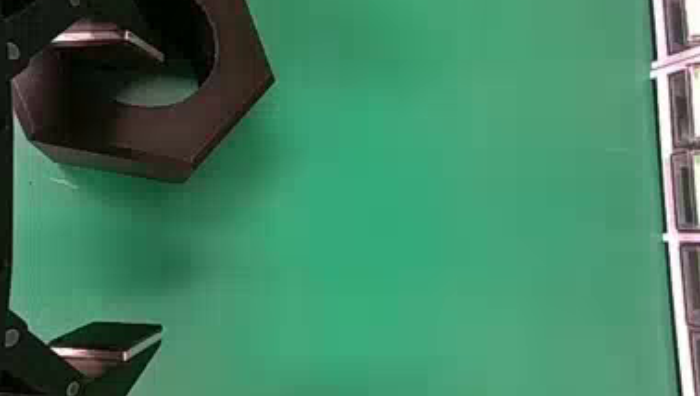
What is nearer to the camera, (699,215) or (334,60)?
(334,60)

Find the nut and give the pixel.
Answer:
(223, 89)

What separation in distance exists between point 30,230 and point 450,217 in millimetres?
231

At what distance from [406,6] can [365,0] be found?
31 mm

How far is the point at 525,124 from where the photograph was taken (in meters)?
0.309

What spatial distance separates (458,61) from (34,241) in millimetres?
271

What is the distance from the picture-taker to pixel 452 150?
277mm

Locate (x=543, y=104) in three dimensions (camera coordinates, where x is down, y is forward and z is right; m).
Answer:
(-0.075, 0.320, 0.155)

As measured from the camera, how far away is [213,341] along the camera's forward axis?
7.97 inches

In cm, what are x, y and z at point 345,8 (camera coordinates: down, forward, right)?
(-11.9, 25.0, -0.3)

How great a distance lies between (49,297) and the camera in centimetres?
17.6

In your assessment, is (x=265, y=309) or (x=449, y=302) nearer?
(x=265, y=309)

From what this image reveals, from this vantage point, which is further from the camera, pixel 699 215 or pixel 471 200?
pixel 699 215

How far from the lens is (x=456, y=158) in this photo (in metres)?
0.278

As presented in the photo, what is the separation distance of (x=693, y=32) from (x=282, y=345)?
1.456ft

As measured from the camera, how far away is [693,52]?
361mm

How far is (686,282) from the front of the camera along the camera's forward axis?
358 mm

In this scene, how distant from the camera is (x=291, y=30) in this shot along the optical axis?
0.234m
